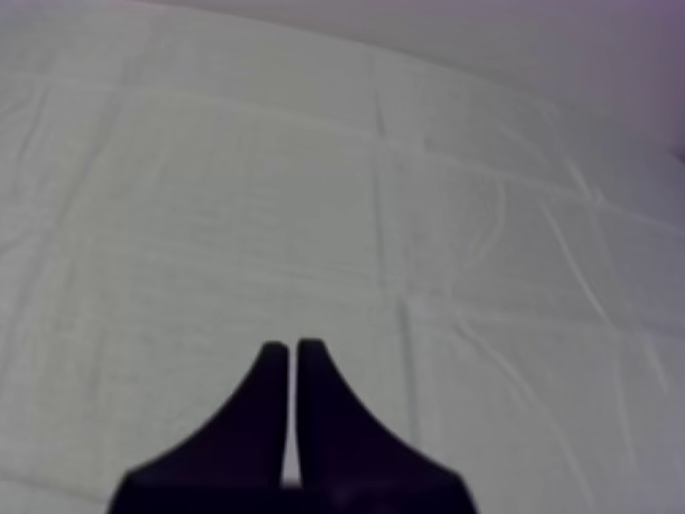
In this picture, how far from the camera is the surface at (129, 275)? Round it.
12 in

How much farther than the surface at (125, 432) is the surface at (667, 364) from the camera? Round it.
6 in

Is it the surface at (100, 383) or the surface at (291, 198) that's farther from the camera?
The surface at (291, 198)

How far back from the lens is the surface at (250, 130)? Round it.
17 in

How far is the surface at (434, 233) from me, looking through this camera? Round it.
16 in

